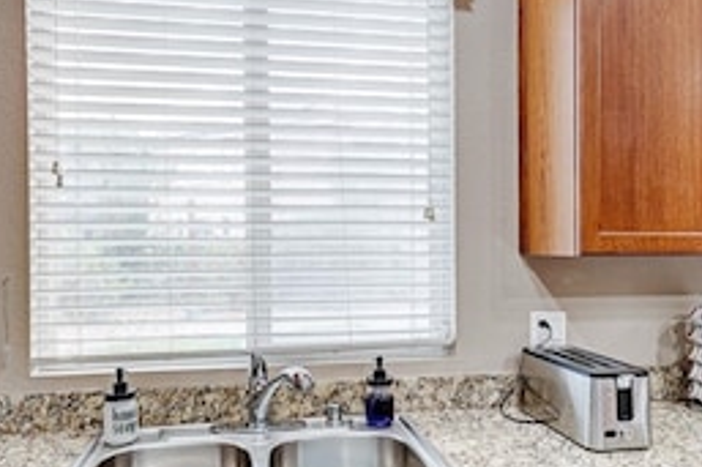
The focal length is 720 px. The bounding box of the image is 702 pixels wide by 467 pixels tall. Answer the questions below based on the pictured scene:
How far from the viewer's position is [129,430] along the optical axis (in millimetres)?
1697

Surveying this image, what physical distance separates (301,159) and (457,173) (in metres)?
0.44

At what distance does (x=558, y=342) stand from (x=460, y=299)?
31 centimetres

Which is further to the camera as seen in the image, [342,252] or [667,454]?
[342,252]

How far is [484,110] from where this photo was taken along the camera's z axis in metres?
2.02

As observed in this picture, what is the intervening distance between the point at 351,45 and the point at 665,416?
51.2 inches

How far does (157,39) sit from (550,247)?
3.71ft

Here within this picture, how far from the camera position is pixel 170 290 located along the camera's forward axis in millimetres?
1842

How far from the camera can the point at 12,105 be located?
5.85 feet

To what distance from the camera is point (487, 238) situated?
6.66 feet

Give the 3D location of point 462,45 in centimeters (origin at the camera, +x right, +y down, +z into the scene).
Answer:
(31, -52, 201)

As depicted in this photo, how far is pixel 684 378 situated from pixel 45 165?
6.07ft

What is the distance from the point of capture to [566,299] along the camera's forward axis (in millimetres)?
2073

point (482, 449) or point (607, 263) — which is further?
point (607, 263)

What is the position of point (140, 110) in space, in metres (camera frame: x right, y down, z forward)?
(-0.53, -0.31, 1.82)

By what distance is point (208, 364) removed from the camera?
6.08 ft

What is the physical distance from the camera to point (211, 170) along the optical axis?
1859 millimetres

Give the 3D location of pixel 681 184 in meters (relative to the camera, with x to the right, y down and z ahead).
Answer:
(0.80, -0.12, 1.75)

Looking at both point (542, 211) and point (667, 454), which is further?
point (542, 211)

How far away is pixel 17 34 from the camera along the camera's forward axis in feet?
5.85

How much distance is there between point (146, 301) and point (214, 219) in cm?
27
